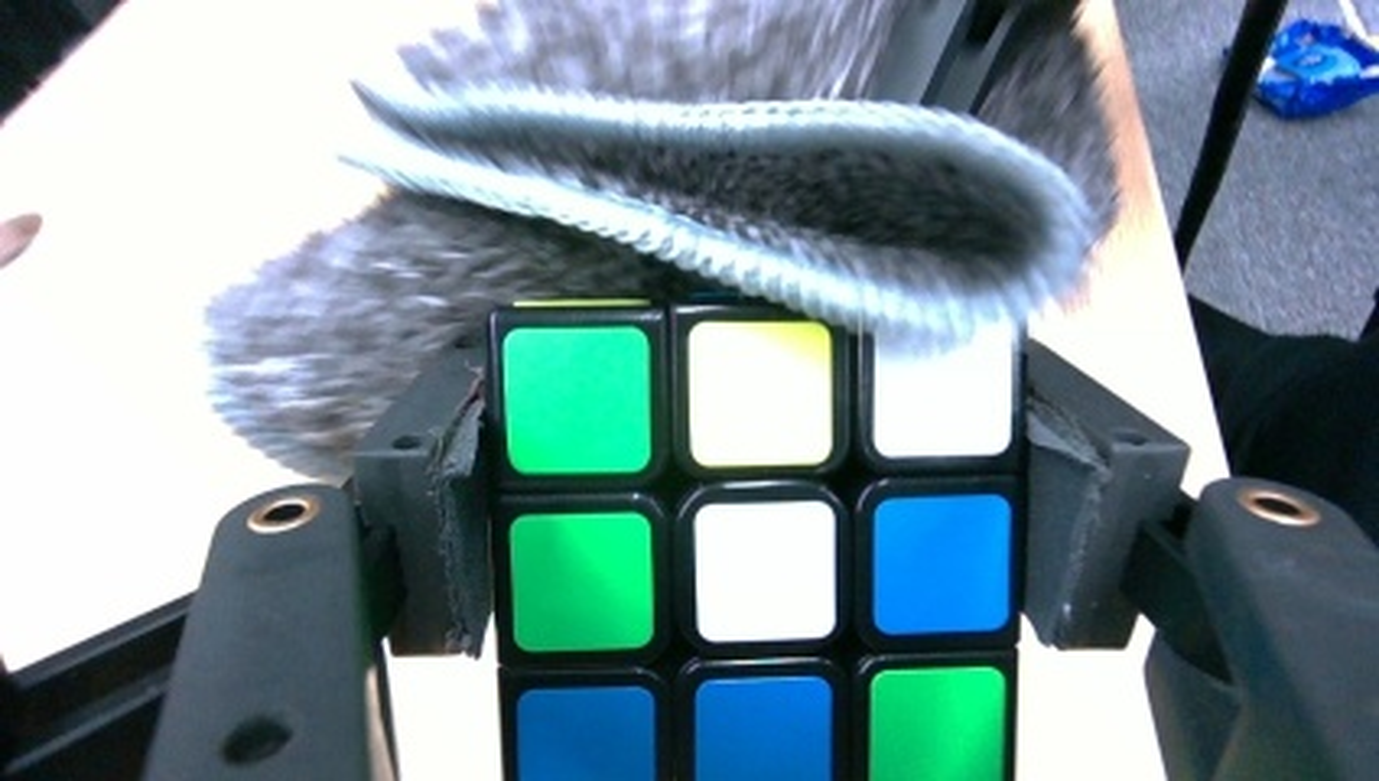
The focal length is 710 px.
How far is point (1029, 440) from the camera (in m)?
0.09
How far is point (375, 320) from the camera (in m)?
0.12
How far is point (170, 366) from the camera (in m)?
0.28
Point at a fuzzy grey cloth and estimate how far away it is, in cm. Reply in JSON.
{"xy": [600, 154], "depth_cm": 10.4}
